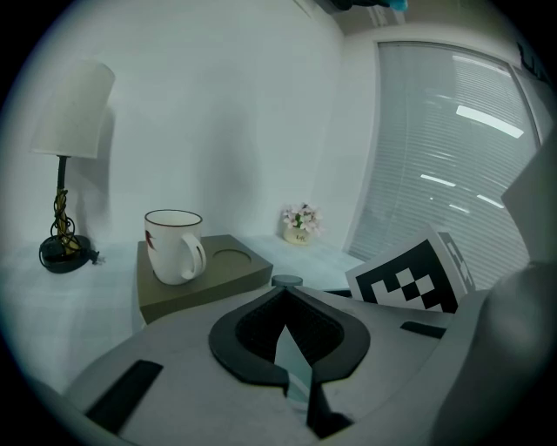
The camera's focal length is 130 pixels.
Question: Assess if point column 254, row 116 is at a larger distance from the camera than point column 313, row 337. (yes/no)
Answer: yes

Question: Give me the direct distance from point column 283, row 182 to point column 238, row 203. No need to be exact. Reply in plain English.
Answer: Taking depth into account, point column 283, row 182 and point column 238, row 203 are 23 cm apart.

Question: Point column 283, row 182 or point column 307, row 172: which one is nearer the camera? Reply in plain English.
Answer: Looking at point column 283, row 182 and point column 307, row 172, what sits nearer the lens is point column 283, row 182.

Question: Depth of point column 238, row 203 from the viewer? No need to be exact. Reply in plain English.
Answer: The distance from the camera to point column 238, row 203 comes out to 45 cm.

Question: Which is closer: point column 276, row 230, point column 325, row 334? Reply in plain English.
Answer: Of point column 276, row 230 and point column 325, row 334, the lower depth value goes to point column 325, row 334.

